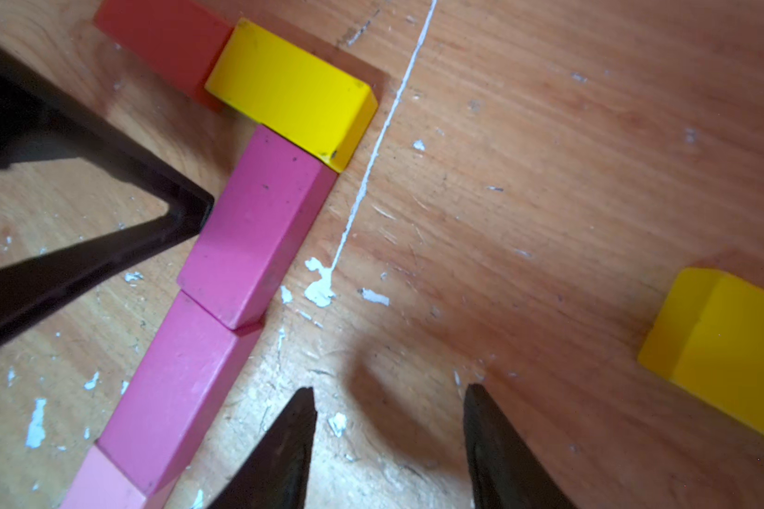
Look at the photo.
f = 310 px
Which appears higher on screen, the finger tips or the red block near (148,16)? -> The red block near (148,16) is higher in the 2D image.
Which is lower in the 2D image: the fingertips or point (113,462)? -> Point (113,462) is lower in the 2D image.
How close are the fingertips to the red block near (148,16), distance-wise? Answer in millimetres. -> 166 millimetres.
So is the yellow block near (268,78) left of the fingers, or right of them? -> Left.
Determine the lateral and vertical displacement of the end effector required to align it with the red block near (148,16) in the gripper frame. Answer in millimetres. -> To center the red block near (148,16) on the tool axis, the gripper moves 100 millimetres left and 103 millimetres up.
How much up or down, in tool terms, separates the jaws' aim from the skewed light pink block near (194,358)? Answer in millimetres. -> Up: 1 millimetre.
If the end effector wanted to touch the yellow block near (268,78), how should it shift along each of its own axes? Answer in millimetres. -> Go 46 millimetres left, 82 millimetres up and 61 millimetres forward.
